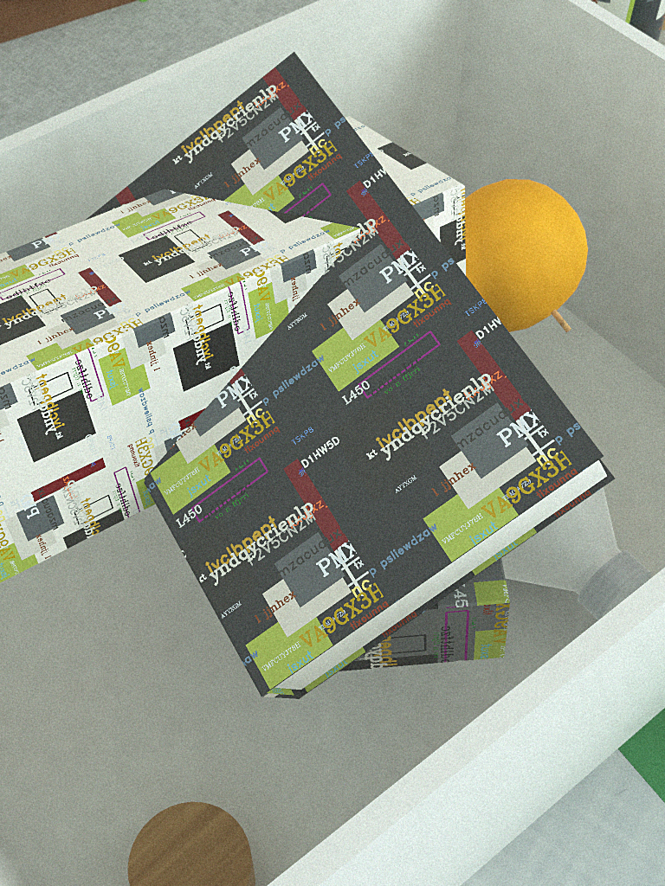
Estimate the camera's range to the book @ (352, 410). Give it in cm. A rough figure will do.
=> 35 cm
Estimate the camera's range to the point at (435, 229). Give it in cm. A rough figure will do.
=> 38 cm
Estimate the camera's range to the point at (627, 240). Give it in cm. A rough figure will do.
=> 54 cm
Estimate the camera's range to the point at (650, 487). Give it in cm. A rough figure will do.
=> 54 cm
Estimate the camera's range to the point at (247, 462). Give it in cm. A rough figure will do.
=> 36 cm
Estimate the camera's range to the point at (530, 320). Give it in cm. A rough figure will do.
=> 43 cm
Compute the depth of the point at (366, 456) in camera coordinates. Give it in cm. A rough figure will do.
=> 34 cm
